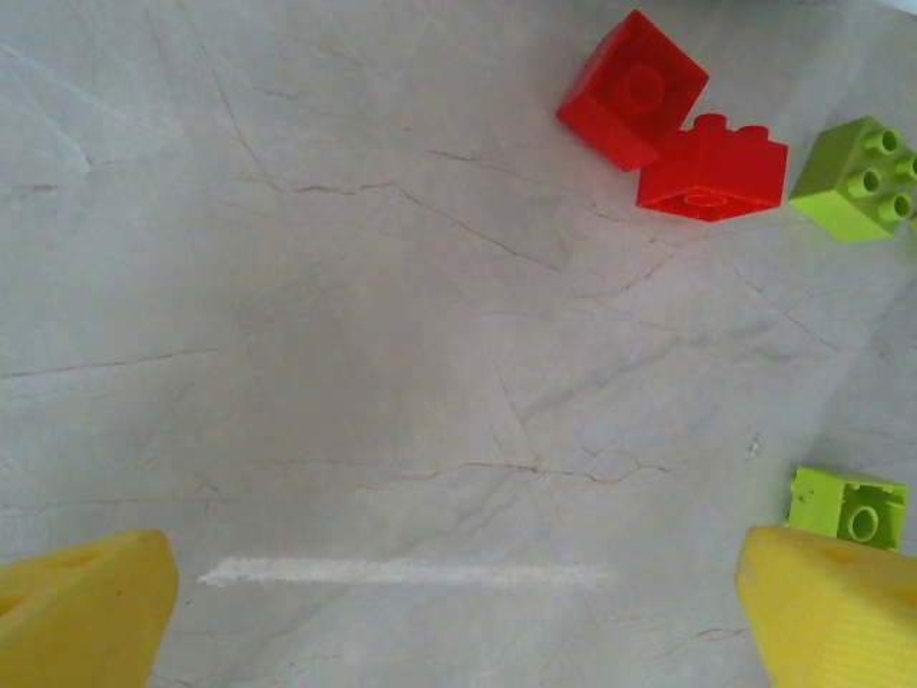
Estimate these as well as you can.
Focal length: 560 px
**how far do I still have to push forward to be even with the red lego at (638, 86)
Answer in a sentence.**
The forward offset of the red lego at (638, 86) from the gripper's fingertips along the tool axis is 11.6 cm.

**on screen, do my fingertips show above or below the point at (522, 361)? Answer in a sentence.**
The fingertips appear below the point at (522, 361) in the frame.

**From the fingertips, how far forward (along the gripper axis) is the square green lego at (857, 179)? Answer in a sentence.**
Moving straight along its axis, the tool tip reaches the level of the square green lego at (857, 179) after 12.5 cm.

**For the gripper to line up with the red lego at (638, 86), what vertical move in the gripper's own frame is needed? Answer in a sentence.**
Seen from the wrist camera, the red lego at (638, 86) sits off the gripper axis vertically, at 6.9 cm up.

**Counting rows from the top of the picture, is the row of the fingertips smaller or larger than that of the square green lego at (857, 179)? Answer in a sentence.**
The row number is larger for the fingertips.

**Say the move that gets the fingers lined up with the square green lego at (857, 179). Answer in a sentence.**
For the TCP to aim directly at the square green lego at (857, 179), the required in-plane correction is 13.7 cm right and 4.0 cm up.

